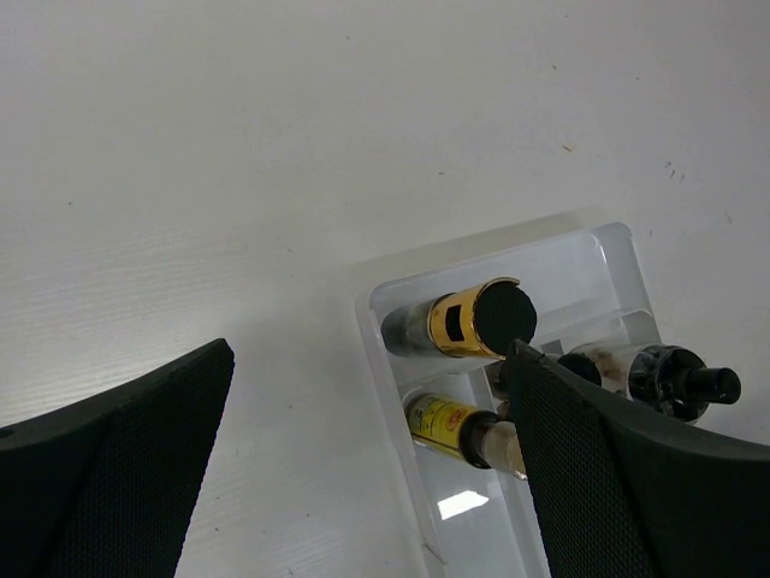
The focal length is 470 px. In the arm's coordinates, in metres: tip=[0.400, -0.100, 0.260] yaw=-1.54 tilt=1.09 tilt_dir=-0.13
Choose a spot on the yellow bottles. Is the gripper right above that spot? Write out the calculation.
Yellow bottles: at (463, 325)
Where the gripper would land: (292, 367)
Offset right in the image ~ 0.074 m
Offset up in the image ~ 0.018 m
Image right, in the arm's axes = (cos(yaw), sin(yaw)) = (cos(-1.54), sin(-1.54)) = (0.031, -1.000)
Image up, in the arm's axes = (-sin(yaw), cos(yaw)) = (1.000, 0.031)
Move = offset right * image right + offset up * image up = 0.074 * (0.031, -1.000) + 0.018 * (1.000, 0.031) = (0.020, -0.073) m
New position = tip + move = (0.400, -0.100) + (0.020, -0.073) = (0.420, -0.173) m
Length of the move = sqrt(0.020**2 + (-0.073)**2) = 0.076 m
Lined up (within 0.02 m)? 0.076 >= 0.02, so no
